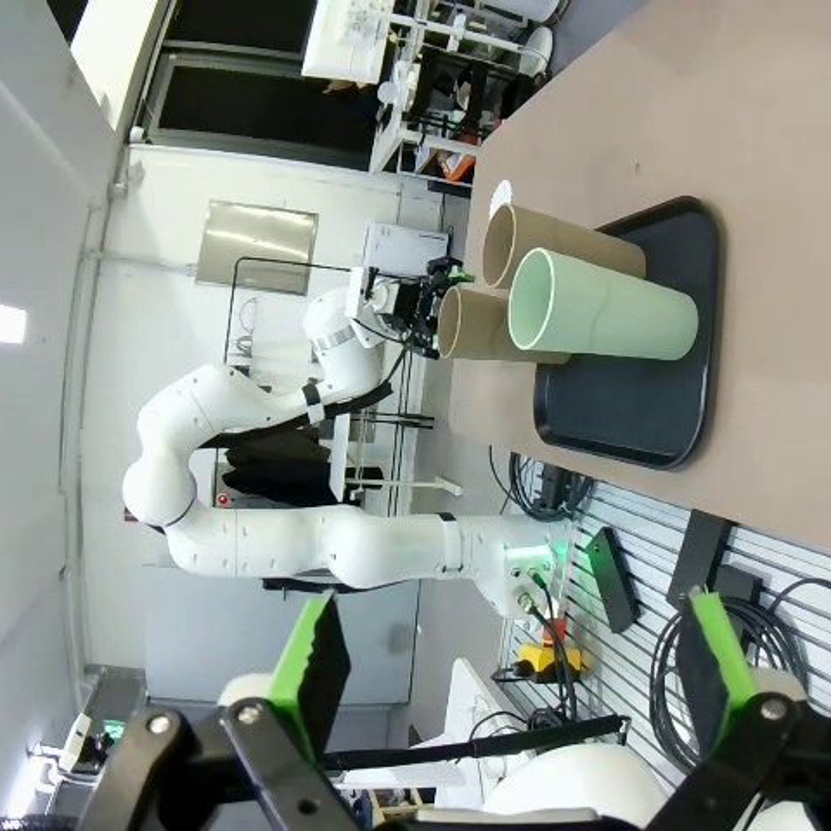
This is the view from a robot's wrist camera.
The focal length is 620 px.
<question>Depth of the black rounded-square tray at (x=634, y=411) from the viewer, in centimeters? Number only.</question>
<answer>63</answer>
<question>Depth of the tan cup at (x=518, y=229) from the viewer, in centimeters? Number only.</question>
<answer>56</answer>
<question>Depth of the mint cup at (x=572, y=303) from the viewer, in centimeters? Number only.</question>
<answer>48</answer>
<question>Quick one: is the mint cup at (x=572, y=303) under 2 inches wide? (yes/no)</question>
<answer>no</answer>
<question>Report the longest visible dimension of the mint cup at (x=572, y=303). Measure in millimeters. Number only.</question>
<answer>174</answer>
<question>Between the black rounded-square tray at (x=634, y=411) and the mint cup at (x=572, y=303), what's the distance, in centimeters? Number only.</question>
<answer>19</answer>
